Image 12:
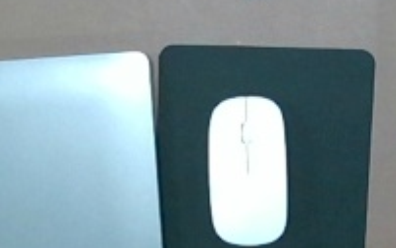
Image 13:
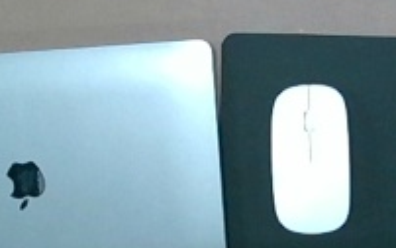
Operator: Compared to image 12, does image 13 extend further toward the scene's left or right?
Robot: Left.
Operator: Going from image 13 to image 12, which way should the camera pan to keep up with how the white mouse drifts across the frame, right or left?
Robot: Left.
